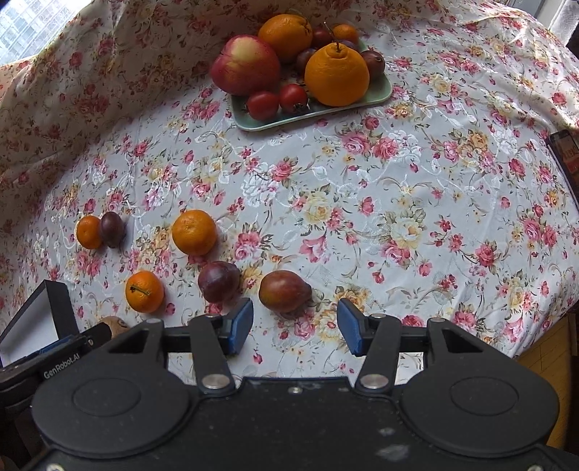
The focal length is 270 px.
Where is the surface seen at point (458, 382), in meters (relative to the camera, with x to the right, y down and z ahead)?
(0.039, 0.035, 0.050)

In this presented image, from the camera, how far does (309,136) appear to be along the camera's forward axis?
263 millimetres

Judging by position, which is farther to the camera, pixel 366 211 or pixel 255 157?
pixel 255 157

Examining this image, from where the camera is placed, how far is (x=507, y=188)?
0.729 feet

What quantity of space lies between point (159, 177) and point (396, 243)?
0.856ft

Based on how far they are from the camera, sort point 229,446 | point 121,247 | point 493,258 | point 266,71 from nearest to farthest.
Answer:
point 229,446
point 493,258
point 266,71
point 121,247

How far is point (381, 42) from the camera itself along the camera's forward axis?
28.7 cm

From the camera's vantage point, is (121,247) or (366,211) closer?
(366,211)

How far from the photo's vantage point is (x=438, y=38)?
27.8cm

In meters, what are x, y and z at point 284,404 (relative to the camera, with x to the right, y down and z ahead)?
(-0.003, 0.036, 0.050)

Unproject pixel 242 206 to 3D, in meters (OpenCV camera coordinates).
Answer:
(-0.052, -0.030, 0.254)

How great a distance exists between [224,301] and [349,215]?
137 mm

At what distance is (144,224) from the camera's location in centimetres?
26.5

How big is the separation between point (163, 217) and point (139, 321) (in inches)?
4.51

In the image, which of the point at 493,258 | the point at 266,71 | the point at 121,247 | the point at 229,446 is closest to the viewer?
the point at 229,446

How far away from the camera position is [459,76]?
260mm

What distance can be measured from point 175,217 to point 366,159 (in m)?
0.201

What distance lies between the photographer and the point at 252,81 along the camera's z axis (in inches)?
9.46

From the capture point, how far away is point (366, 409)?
1.87 inches

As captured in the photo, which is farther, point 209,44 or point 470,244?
point 209,44

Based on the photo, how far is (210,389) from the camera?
0.052 m

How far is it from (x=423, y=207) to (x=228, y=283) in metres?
0.187

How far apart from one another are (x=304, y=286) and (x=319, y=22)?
329 mm
